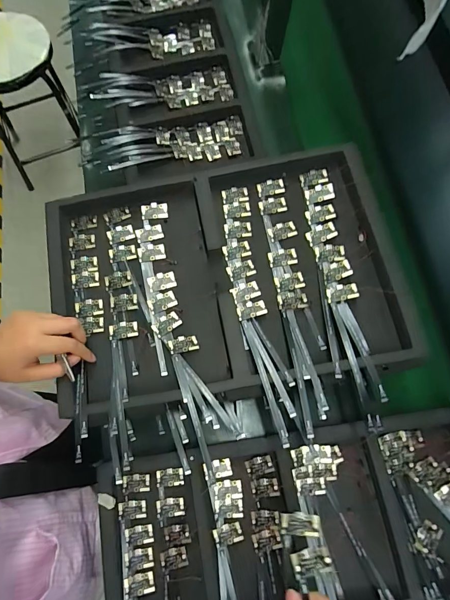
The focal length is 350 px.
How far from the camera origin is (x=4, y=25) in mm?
1119

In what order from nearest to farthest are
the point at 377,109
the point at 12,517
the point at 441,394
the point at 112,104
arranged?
the point at 12,517
the point at 441,394
the point at 112,104
the point at 377,109

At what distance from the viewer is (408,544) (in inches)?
16.83

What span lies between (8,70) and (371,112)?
113.0 centimetres

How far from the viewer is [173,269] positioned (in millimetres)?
480

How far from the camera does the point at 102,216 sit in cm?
50.1

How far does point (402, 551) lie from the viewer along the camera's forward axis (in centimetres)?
42.4

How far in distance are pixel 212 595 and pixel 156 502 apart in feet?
0.408

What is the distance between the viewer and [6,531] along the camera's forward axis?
11.15 inches

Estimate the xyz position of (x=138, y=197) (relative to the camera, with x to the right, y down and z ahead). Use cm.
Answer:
(-12.5, -14.2, 50.2)

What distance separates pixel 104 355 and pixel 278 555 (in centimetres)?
32.8

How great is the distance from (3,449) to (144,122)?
529 mm

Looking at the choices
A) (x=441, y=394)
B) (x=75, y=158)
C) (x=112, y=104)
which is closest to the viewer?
(x=441, y=394)

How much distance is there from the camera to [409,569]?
16.31 inches

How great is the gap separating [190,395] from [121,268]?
0.201 m

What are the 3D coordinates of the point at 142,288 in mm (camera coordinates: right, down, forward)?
(-112, -13, 466)

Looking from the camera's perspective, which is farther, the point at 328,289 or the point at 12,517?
the point at 328,289

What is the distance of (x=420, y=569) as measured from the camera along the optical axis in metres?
0.415

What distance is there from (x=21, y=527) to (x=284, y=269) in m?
0.415

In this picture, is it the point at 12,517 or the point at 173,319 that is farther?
the point at 173,319

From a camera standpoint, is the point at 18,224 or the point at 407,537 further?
the point at 18,224

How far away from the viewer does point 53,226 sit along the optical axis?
498 millimetres

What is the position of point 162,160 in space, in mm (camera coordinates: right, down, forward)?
(-106, -225, 590)
